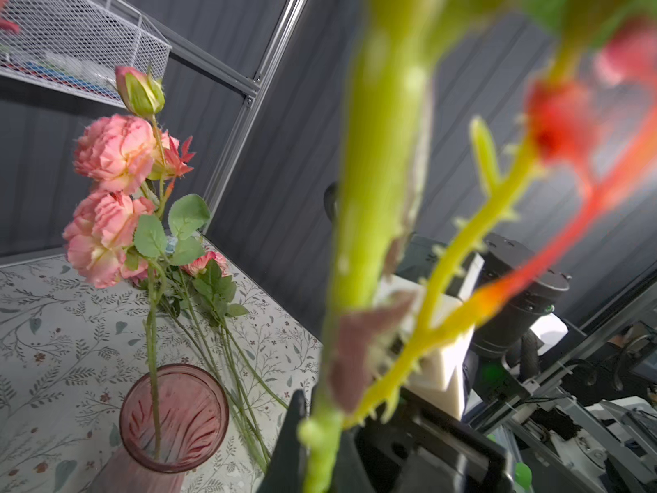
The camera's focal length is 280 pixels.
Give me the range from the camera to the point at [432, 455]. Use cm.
Approximately 12.4 centimetres
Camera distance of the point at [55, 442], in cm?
Approximately 33.9 centimetres
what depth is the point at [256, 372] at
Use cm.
Approximately 60.7 centimetres
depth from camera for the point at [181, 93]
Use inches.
Approximately 24.1 inches
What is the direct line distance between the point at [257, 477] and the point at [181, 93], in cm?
Approximately 73.6 centimetres
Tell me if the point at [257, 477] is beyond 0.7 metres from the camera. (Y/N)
N
